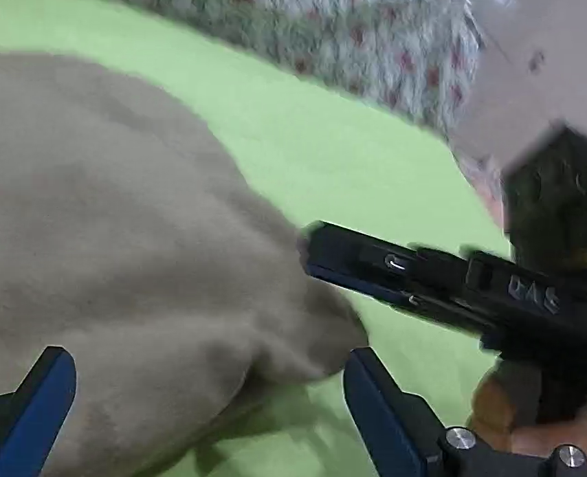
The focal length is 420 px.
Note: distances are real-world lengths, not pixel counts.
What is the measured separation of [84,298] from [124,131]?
0.430ft

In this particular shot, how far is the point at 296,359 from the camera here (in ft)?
0.748

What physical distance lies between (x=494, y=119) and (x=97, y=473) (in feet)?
6.100

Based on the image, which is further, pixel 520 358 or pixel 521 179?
pixel 521 179

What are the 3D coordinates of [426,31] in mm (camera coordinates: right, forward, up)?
(315, 848, 452)

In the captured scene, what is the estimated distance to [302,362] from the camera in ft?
0.759

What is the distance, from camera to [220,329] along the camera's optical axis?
0.657 feet

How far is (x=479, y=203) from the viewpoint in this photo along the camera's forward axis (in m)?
0.884

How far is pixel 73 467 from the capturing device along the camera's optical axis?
12.3cm

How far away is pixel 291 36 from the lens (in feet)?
2.162

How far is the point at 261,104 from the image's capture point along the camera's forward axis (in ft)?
1.775

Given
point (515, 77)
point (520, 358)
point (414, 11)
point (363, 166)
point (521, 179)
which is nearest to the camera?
point (520, 358)

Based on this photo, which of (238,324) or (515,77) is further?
(515,77)

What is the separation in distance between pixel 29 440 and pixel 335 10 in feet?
2.486

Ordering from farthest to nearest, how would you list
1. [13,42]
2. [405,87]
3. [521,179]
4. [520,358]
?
1. [405,87]
2. [13,42]
3. [521,179]
4. [520,358]

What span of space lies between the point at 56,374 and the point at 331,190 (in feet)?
1.453

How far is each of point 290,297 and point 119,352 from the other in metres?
0.115

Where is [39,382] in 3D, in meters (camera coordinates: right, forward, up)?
(-0.060, 0.086, -0.035)

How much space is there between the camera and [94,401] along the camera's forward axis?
0.141 metres

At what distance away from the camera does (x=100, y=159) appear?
0.203 meters

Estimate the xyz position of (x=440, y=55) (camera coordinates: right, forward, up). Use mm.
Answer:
(368, 917, 428)

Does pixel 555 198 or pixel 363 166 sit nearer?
pixel 555 198

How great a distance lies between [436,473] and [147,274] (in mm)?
157
